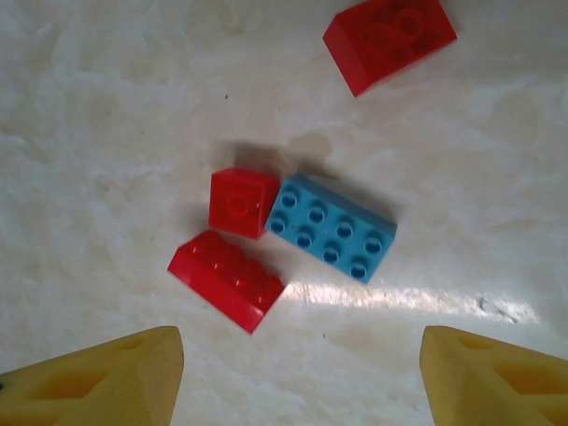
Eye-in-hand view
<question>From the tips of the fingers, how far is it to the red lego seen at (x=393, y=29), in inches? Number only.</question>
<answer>5.2</answer>
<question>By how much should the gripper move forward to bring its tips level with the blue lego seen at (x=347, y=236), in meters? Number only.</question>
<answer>0.091</answer>
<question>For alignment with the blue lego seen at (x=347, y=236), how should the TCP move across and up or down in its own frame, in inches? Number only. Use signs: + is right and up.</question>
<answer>[1.0, -0.9]</answer>
